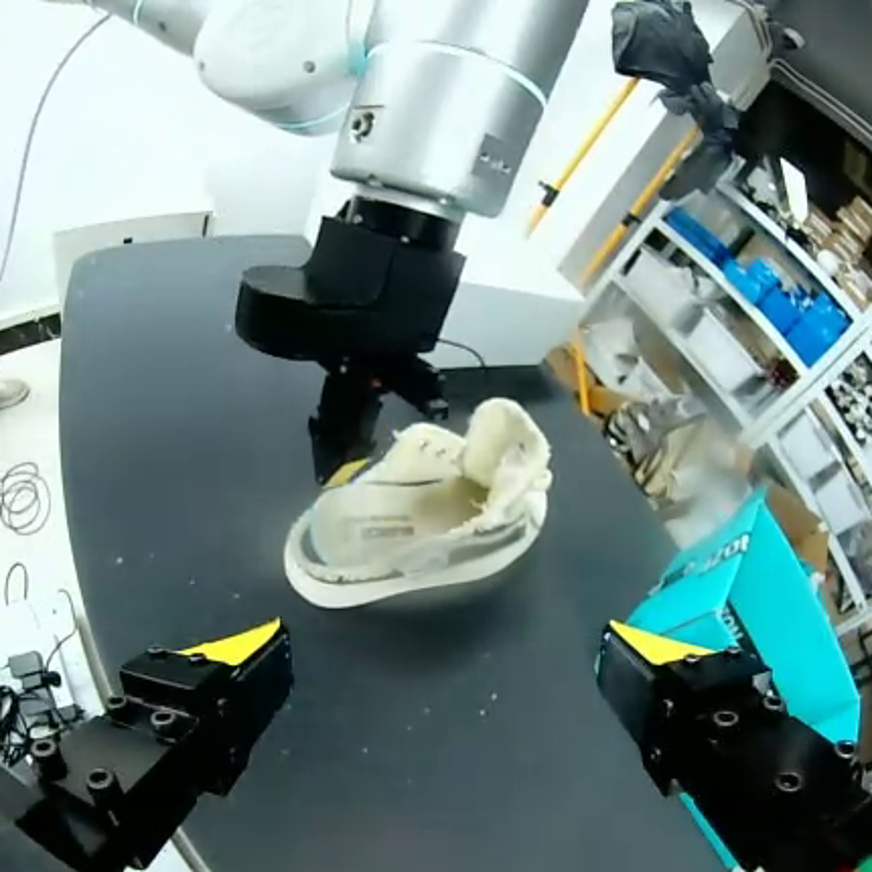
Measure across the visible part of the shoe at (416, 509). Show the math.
Physical size ≈ 11.6 cm
Edge pixels: (395, 443), (441, 584)
Size in the image = √((441 - 395)² + (584 - 443)²) = 148 px
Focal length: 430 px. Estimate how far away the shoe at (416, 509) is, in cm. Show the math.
Distance from the camera = focal length × physical size / size in the image = 430 × 11.6 / 148 = 33.7 cm
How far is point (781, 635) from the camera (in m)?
0.457
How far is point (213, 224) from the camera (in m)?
0.879
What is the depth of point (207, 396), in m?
0.372
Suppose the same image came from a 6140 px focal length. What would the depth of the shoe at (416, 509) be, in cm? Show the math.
Distance from the camera = focal length × physical size / size in the image = 6140 × 11.6 / 148 = 481.2 cm
